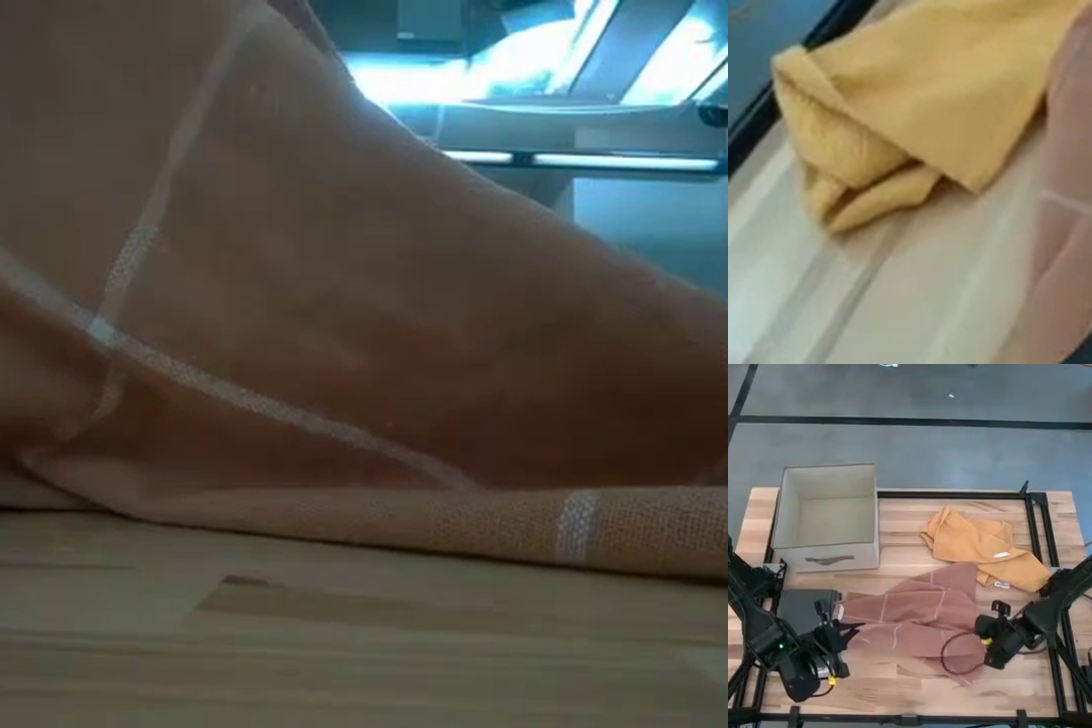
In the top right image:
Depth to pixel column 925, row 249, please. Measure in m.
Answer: About 0.505 meters.
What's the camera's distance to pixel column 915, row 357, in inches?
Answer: About 17.7 inches from the camera.
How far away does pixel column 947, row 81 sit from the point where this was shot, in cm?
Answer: Roughly 53.8 centimeters.
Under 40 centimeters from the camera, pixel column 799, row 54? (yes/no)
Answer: No
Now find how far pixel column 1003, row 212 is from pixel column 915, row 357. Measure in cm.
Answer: About 10.0 centimeters, straight-line.
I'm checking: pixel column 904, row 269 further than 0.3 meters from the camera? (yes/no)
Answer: Yes
